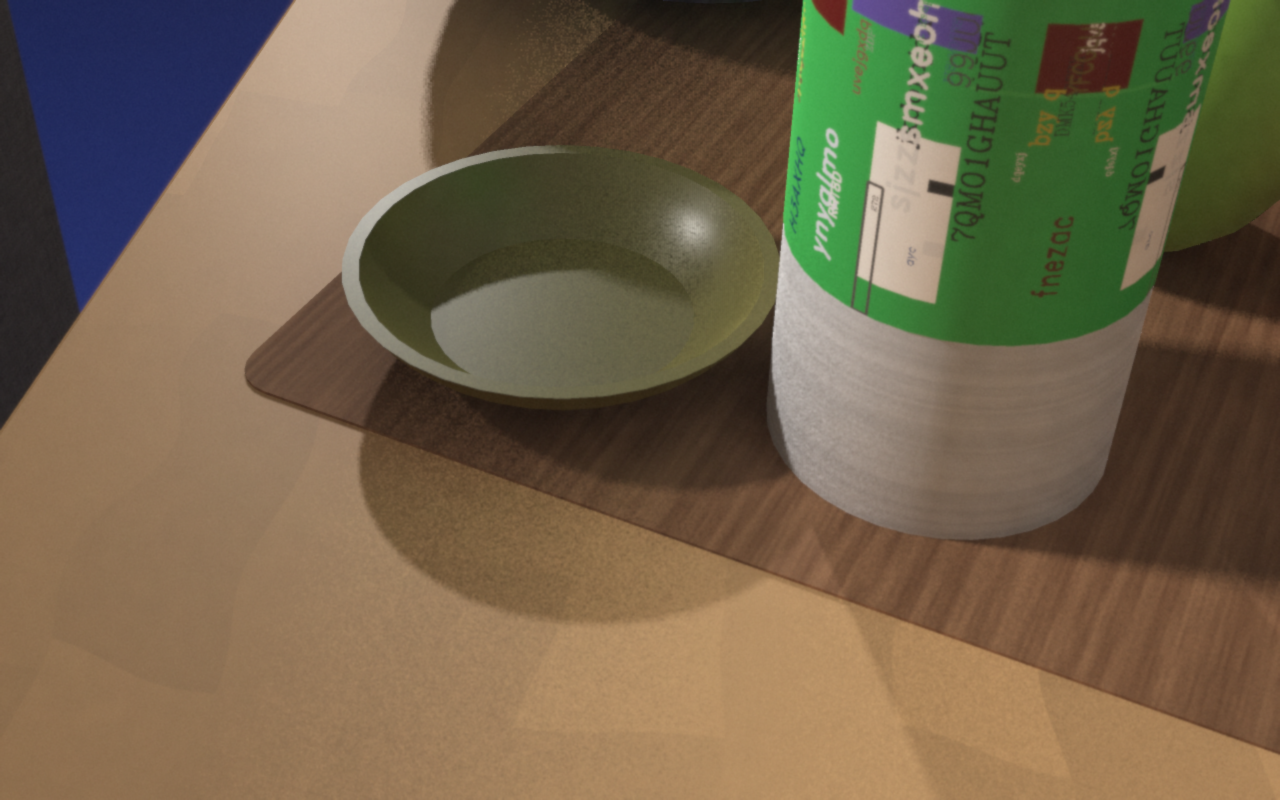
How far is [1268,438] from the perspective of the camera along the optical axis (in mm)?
298

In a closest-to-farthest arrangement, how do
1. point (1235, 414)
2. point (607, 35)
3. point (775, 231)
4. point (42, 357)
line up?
point (1235, 414)
point (775, 231)
point (607, 35)
point (42, 357)

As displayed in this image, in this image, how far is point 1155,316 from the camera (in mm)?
325

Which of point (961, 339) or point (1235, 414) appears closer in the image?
point (961, 339)

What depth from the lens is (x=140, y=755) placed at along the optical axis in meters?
0.240

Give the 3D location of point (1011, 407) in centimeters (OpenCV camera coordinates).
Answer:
(5.7, 0.1, 25.9)

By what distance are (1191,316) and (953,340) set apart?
95mm

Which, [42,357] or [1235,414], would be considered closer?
[1235,414]

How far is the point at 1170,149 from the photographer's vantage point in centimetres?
23.9

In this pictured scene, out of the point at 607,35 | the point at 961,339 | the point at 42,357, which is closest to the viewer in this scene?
the point at 961,339

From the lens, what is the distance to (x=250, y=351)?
1.022ft

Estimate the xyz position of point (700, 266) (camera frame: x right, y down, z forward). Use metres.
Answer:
(0.012, -0.025, 0.323)

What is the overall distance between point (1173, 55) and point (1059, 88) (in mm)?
17

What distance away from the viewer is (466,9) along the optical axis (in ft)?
1.371

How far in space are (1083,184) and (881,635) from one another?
7.5 centimetres

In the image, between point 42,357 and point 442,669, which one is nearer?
point 442,669

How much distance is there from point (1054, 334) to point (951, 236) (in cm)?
2.4

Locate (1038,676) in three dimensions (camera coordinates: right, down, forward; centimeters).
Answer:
(6.0, 4.2, 25.5)

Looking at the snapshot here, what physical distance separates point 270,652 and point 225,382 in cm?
6.7

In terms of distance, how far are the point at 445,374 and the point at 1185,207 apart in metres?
0.139

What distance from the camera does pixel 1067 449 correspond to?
270 mm

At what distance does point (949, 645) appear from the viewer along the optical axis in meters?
0.260

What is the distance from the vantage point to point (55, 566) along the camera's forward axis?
0.880ft
